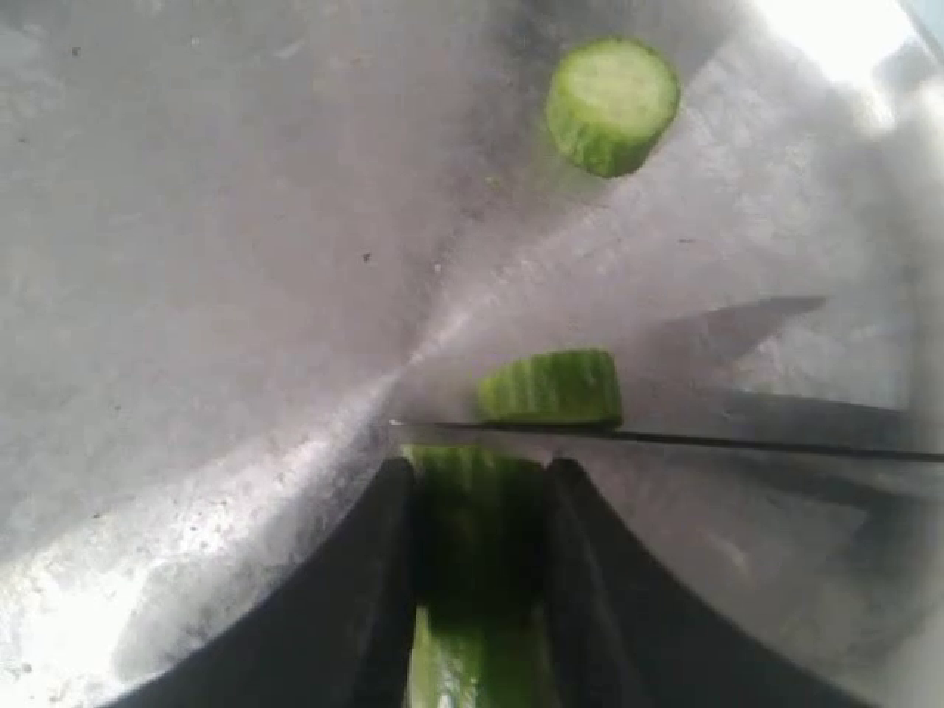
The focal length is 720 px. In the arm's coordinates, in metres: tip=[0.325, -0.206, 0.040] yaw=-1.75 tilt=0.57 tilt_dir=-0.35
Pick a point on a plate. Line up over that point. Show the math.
Plate: pixel (193, 295)
Going straight down, the gripper lands at: (479, 514)
Error right in the picture ≈ -0.053 m
Error up in the picture ≈ 0.040 m
Picture right, in the arm's axes = (cos(yaw), sin(yaw)) = (cos(-1.75), sin(-1.75)) = (-0.178, -0.984)
Picture up, in the arm's axes = (-sin(yaw), cos(yaw)) = (0.984, -0.178)
Move = error right × picture right + error up × picture up = -0.053 × (-0.178, -0.984) + 0.040 × (0.984, -0.178) = (0.049, 0.045) m
Target = tip + move = (0.325, -0.206) + (0.049, 0.045) = (0.374, -0.161) m
Length of the move = √(0.049² + 0.045²) = 0.067 m
Lined up before the move (within 0.02 m)? 0.067 ≥ 0.02, so no
